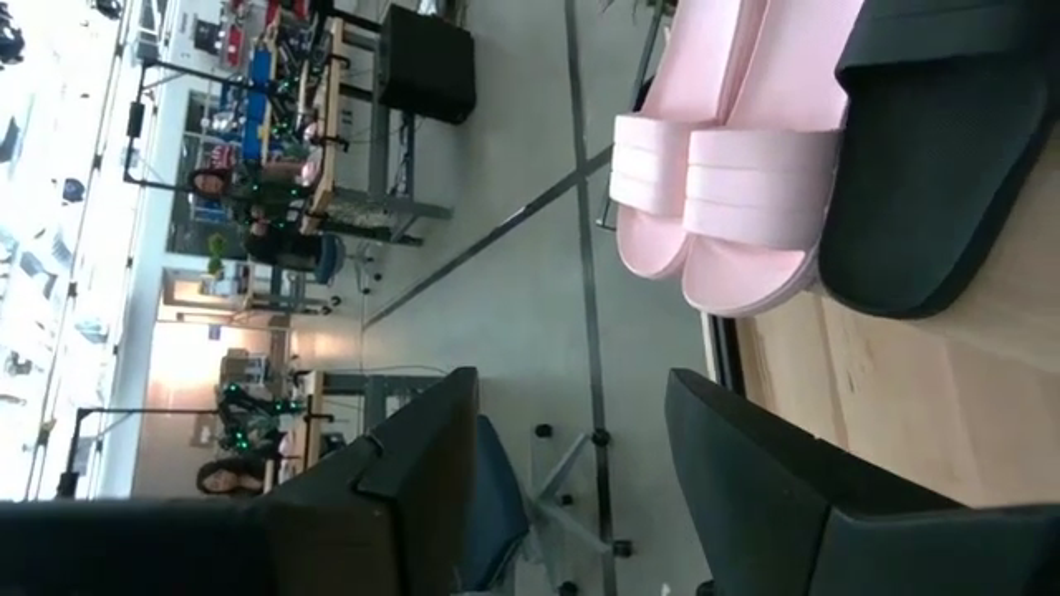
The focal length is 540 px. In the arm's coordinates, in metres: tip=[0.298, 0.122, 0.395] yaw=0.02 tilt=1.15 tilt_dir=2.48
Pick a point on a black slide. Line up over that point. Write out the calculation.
Black slide: at (948, 72)
Where the gripper would land: (1050, 421)
Offset right in the picture: about -0.002 m
Offset up in the picture: about 0.168 m
Picture right, in the arm's axes = (cos(yaw), sin(yaw)) = (cos(0.02), sin(0.02)) = (1.000, 0.020)
Picture up, in the arm's axes = (-sin(yaw), cos(yaw)) = (-0.020, 1.000)
Move = offset right * picture right + offset up * picture up = -0.002 * (1.000, 0.020) + 0.168 * (-0.020, 1.000) = (-0.005, 0.168) m
Goal = tip + move = (0.298, 0.122) + (-0.005, 0.168) = (0.293, 0.290) m
Length of the move = sqrt((-0.005)^2 + 0.168^2) = 0.168 m
Lined up before moving (within 0.02 m)? 0.168 >= 0.02, so no
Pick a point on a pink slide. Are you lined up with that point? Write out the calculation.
Pink slide: at (759, 159)
Where the gripper would land: (1050, 421)
Offset right in the picture: about -0.092 m
Offset up in the picture: about 0.158 m
Picture right, in the arm's axes = (cos(yaw), sin(yaw)) = (cos(0.02), sin(0.02)) = (1.000, 0.020)
Picture up, in the arm's axes = (-sin(yaw), cos(yaw)) = (-0.020, 1.000)
Move = offset right * picture right + offset up * picture up = -0.092 * (1.000, 0.020) + 0.158 * (-0.020, 1.000) = (-0.095, 0.156) m
Goal = tip + move = (0.298, 0.122) + (-0.095, 0.156) = (0.203, 0.278) m
Length of the move = sqrt((-0.095)^2 + 0.156^2) = 0.183 m
Lined up (within 0.02 m)? 0.183 >= 0.02, so no
